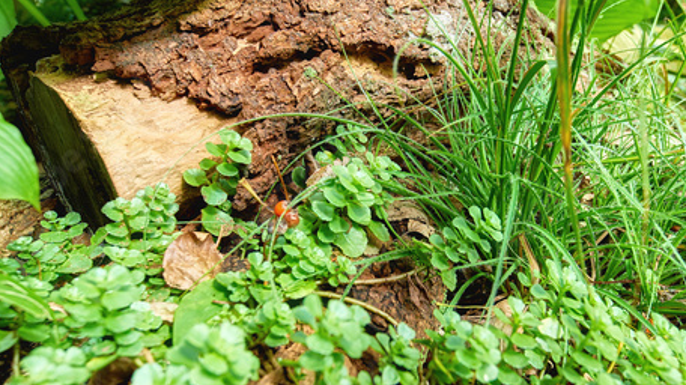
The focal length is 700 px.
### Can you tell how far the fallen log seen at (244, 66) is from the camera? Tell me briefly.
Around 50.2 cm.

